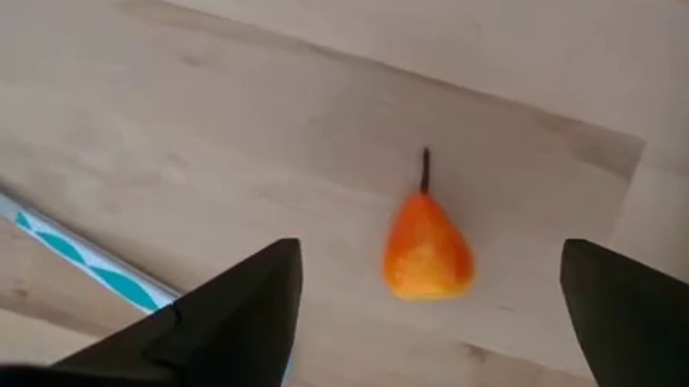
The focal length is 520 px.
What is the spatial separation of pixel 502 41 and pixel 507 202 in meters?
0.06

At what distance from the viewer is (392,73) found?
0.18 metres

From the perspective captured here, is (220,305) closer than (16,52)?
Yes

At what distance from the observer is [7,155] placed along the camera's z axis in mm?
212

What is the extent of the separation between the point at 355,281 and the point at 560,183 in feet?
0.27

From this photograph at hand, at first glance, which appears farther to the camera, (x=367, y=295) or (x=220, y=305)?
(x=367, y=295)

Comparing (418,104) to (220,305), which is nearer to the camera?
(220,305)

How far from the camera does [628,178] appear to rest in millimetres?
173

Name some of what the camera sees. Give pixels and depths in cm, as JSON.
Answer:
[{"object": "dark stem", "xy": [426, 171], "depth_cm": 18.5}]

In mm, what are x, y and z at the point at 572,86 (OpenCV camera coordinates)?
(77, -36, 170)

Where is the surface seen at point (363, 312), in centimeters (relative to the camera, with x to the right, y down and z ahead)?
(0.8, 4.5, 20.2)

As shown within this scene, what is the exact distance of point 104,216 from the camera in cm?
21.1

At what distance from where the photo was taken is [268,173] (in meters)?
0.20

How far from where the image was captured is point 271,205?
198mm

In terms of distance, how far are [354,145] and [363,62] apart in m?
0.03

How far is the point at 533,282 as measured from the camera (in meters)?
0.19

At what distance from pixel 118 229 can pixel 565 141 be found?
17.1 centimetres

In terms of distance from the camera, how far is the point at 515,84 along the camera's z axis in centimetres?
17.3
